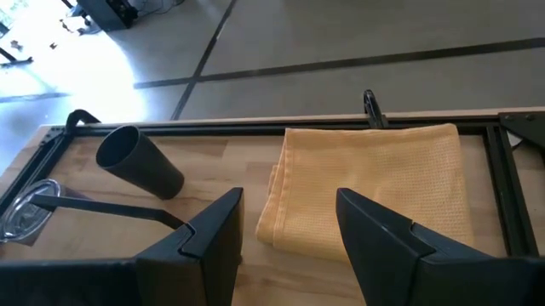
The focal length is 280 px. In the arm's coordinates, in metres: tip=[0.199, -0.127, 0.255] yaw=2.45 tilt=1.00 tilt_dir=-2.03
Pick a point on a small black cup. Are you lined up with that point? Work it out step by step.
Small black cup: pixel (131, 158)
Spot straight below the gripper: (359, 293)
Gap right in the picture ≈ -0.278 m
Gap up in the picture ≈ 0.172 m
Picture right, in the arm's axes = (cos(yaw), sin(yaw)) = (cos(2.45), sin(2.45)) = (-0.770, 0.638)
Picture up, in the arm's axes = (-sin(yaw), cos(yaw)) = (-0.638, -0.770)
Move = gap right × picture right + gap up × picture up = -0.278 × (-0.770, 0.638) + 0.172 × (-0.638, -0.770) = (0.104, -0.310) m
New position = tip + move = (0.199, -0.127) + (0.104, -0.310) = (0.303, -0.437) m
Length of the move = √(0.104² + (-0.310)²) = 0.327 m
Lined up (within 0.02 m)? 0.327 ≥ 0.02, so no
